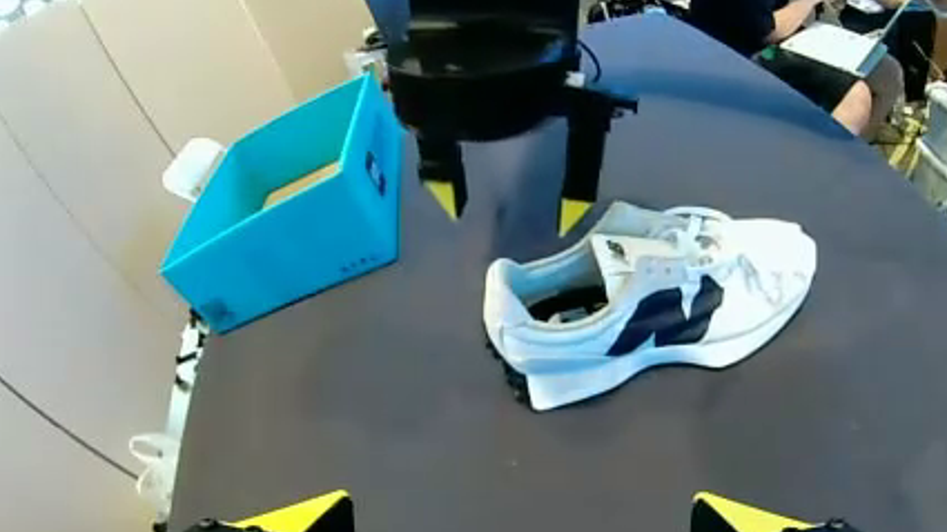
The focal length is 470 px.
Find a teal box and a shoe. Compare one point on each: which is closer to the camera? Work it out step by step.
Teal box: pixel (241, 261), depth ≈ 49.9 cm
Shoe: pixel (696, 288), depth ≈ 32.7 cm
Comparison: 32.7 < 49.9
Answer: shoe
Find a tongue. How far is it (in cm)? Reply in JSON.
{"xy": [616, 254], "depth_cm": 32.4}
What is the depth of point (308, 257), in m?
0.524
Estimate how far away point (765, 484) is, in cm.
29.6
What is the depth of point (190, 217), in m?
0.560
